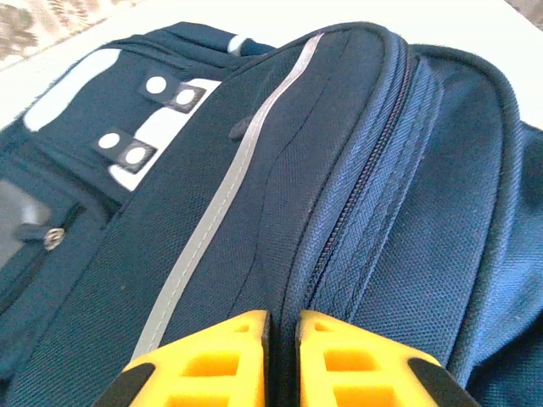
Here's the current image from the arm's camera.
If the zipper at <393, 119> gets towed away from the middle of the image, which side goes last, left or right? Left
To slide the zipper at <393, 119> toward the centre of the photo, which side of it should you push on, right or left? Right
